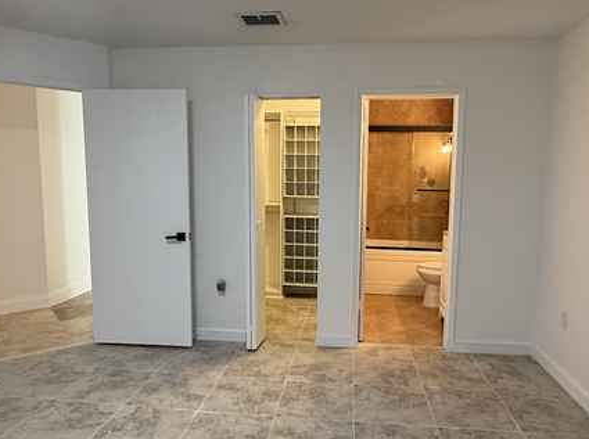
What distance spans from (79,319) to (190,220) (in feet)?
5.49

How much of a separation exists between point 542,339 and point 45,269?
463cm

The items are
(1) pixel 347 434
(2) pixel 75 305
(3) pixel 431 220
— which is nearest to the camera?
(1) pixel 347 434

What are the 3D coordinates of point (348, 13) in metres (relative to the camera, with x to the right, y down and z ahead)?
(0.33, -1.24, 2.69)

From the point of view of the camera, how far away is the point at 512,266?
333cm

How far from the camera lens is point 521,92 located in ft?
10.5

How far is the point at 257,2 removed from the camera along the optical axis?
2.57 metres

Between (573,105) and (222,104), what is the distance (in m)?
2.50

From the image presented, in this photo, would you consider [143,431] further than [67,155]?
No

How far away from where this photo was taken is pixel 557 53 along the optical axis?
310 centimetres

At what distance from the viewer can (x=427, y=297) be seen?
4.78 metres

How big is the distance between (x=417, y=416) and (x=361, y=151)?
6.21 ft

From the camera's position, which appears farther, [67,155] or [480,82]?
[67,155]

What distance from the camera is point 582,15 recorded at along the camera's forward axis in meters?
2.66

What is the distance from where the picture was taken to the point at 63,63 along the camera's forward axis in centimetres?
340

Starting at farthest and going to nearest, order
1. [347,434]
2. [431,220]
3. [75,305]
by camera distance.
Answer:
[431,220] → [75,305] → [347,434]

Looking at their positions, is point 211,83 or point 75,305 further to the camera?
point 75,305

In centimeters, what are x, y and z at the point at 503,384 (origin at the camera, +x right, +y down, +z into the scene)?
(140, 110, 289)

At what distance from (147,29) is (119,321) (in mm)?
2215

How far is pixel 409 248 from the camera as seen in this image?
17.2ft

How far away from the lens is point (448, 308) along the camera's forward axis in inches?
135

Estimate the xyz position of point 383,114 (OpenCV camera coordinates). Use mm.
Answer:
(1121, -1311, 5541)

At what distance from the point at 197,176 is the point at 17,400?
1939mm
